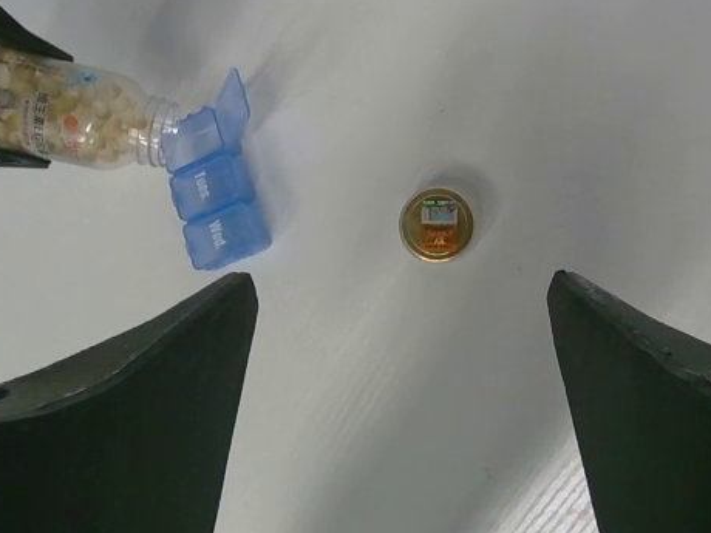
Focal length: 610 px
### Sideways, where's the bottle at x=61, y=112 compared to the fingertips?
Left: 16.3 centimeters.

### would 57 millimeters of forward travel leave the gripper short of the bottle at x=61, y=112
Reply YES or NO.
YES.

